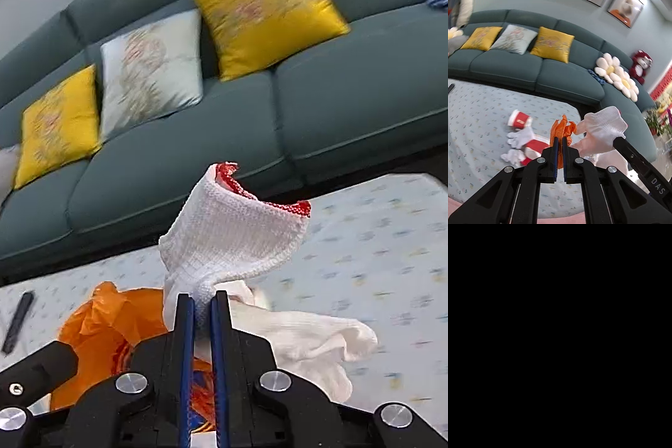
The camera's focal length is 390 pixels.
Which sits in front relative to the camera, the white knitted glove at 233,236 or pixel 59,280?

the white knitted glove at 233,236

How much distance lies between the white knitted glove at 233,236 and pixel 59,280, point to point?

approx. 73.2 centimetres

How far into the scene is pixel 184,269, counting from the camera?

approx. 13.6 centimetres

Work out how far pixel 269,24 is from the camera's viewpoint.

approx. 108.6 centimetres

